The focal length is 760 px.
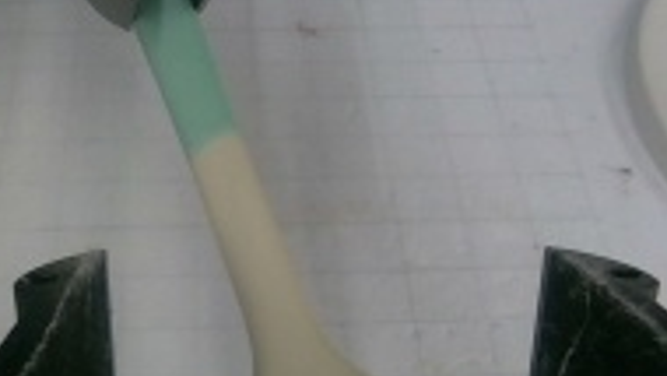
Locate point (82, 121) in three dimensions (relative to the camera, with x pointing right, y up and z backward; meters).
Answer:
(-0.096, 0.026, -0.287)

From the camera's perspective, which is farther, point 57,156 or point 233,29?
point 233,29

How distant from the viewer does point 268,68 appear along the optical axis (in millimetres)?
314

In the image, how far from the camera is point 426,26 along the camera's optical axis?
1.109 ft

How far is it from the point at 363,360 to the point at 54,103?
15.6 cm

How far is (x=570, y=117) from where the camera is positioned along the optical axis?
1.027 feet

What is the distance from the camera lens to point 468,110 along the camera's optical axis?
0.310 metres

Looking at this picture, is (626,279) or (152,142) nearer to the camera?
(626,279)

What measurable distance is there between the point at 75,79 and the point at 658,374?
0.265 metres

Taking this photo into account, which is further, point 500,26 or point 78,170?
point 500,26

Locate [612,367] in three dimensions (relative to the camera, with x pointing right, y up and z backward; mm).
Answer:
(32, -21, -91)

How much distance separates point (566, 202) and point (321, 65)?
0.109 meters

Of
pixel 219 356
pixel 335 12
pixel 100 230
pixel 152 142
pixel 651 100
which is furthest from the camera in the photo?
pixel 335 12

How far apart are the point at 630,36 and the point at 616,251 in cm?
10.7

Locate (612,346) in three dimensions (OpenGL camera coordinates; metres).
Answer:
(0.032, -0.019, -0.091)

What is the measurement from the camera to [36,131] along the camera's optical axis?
282 mm

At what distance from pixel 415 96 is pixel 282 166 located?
0.064 m

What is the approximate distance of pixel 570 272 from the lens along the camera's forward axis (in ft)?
0.341

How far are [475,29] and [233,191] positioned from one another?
24.6 centimetres

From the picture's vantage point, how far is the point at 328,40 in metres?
0.327

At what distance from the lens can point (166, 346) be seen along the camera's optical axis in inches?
9.22

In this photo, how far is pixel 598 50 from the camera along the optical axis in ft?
1.112

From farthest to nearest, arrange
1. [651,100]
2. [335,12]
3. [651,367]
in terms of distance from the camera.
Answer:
[335,12] > [651,100] > [651,367]
